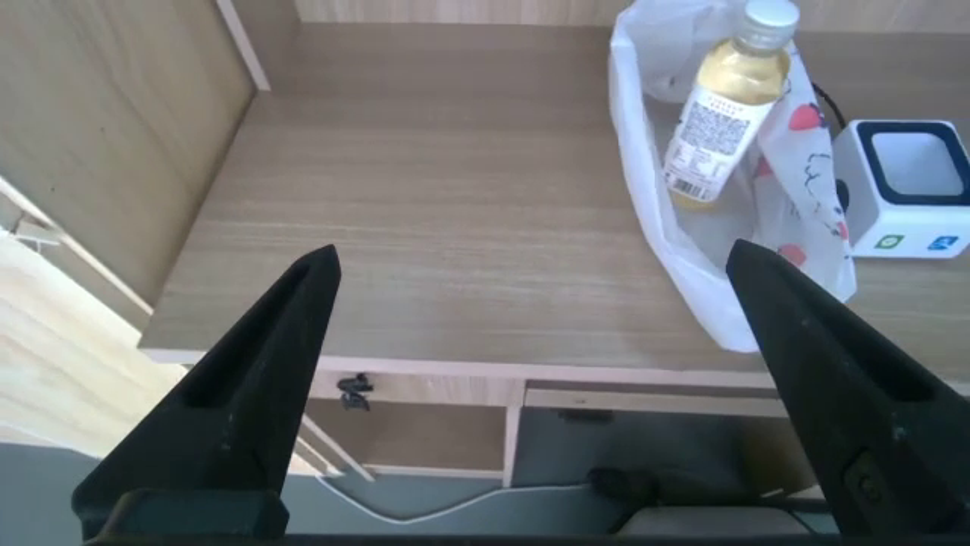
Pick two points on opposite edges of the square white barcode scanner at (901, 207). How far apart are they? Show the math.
Actual span ~ 12.5 cm
Edges: (901, 122), (901, 257)
Span in the image = 257 - 122 = 135 px
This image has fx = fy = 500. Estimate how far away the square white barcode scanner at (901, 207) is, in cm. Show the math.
Depth = focal length * actual span / span in the image = 500 * 12.5 / 135 = 46.3 cm
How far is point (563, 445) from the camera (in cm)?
109.7
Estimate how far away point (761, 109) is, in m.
0.39
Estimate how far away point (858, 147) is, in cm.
45.0
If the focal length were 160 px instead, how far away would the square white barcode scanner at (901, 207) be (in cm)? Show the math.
Depth = focal length * actual span / span in the image = 160 * 12.5 / 135 = 14.8 cm
